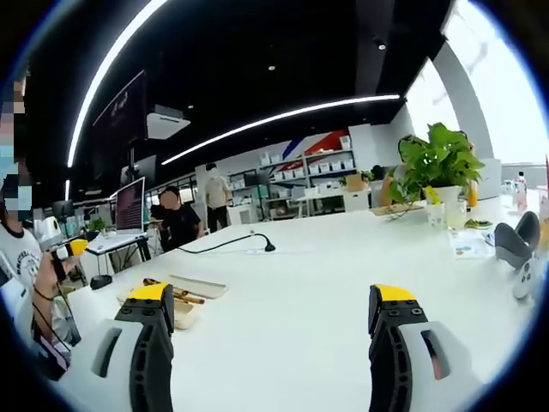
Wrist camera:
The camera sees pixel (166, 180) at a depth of 5.24 m.
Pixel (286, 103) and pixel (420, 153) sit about 3.41 m from each other.
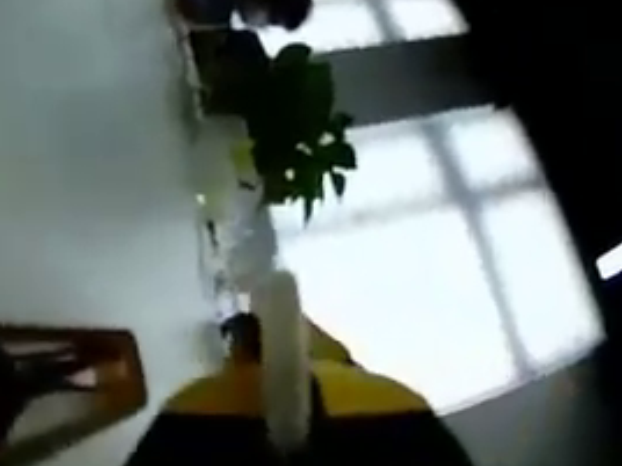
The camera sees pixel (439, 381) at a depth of 2.46 m.
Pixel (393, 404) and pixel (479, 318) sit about 2.69 m from each other.
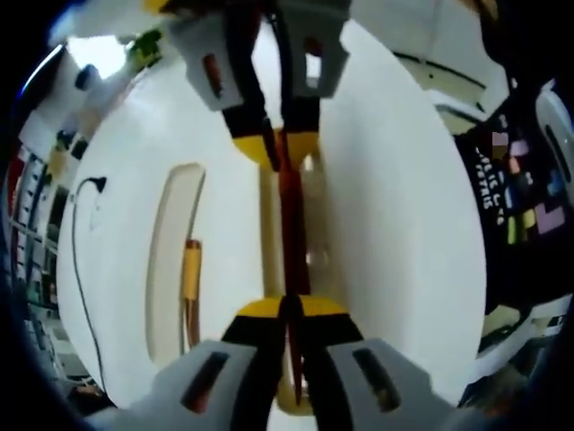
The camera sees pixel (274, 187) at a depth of 0.16 m.
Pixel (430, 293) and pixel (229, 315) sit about 0.16 m from each other.
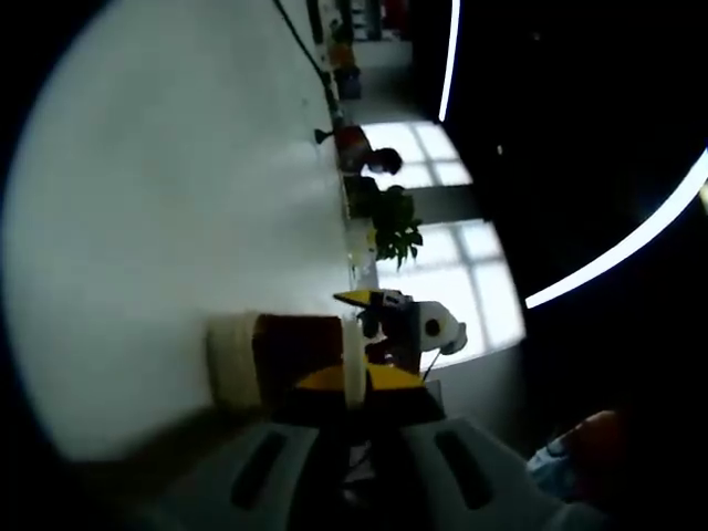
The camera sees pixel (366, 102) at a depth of 3.99 m.
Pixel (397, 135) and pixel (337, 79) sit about 1.51 m from each other.
